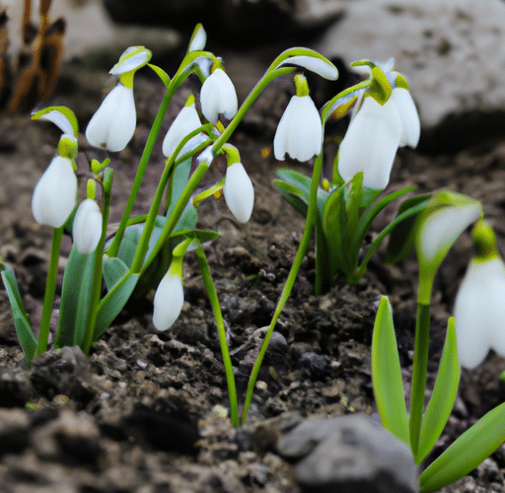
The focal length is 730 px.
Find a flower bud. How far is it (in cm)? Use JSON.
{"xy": [55, 193], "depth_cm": 19.8}
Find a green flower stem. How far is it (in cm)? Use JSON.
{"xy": [289, 280], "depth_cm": 23.9}
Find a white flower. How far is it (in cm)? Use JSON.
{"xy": [371, 143], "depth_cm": 20.9}
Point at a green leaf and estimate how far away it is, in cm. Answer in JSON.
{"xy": [388, 375], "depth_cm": 21.8}
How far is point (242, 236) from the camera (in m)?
0.330
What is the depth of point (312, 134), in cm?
21.6
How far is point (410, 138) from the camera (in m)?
0.247
